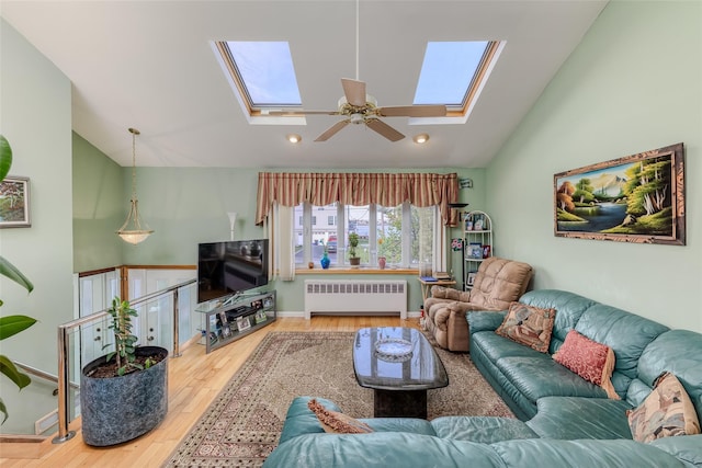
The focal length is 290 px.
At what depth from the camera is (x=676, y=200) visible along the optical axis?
186 centimetres

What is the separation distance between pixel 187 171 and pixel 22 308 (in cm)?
275

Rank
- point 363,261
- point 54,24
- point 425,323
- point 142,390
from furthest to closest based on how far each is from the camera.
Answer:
point 363,261
point 425,323
point 54,24
point 142,390

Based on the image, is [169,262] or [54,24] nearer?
[54,24]

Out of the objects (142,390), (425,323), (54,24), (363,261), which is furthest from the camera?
(363,261)

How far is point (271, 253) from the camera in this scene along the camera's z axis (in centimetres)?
462

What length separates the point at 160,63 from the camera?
2752 millimetres

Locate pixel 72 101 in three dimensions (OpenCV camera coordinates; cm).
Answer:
(-308, -147, 320)

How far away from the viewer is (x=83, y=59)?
107 inches

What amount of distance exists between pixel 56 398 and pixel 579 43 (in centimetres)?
597

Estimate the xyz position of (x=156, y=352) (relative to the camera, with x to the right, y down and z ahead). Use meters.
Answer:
(-1.55, 0.94, 2.30)

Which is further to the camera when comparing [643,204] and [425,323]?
[425,323]

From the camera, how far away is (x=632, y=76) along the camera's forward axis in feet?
7.16

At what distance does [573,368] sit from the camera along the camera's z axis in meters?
2.10

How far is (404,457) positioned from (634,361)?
198 cm

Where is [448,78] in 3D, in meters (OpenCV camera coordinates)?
(1.11, -1.78, 3.29)

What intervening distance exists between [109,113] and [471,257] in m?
5.10

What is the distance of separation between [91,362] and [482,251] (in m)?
4.54

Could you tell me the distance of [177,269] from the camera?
185 inches

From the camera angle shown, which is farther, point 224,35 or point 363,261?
point 363,261

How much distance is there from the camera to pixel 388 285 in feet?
15.1

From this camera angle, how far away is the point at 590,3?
236cm

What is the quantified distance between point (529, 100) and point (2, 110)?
5.03 m
